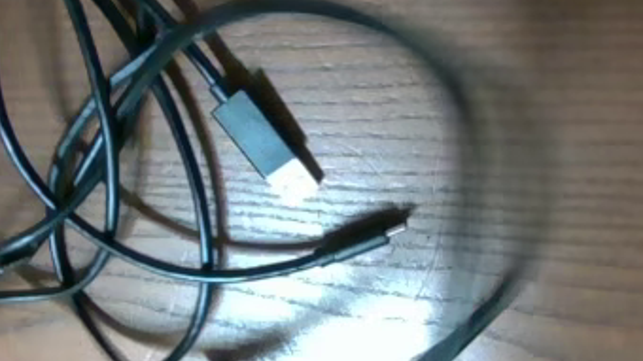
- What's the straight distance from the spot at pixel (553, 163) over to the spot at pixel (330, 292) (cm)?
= 8.3
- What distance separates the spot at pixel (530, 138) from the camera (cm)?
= 18.2
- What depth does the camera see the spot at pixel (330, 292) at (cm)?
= 20.9
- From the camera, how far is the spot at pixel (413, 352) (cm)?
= 20.8
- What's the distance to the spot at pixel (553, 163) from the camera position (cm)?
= 18.2
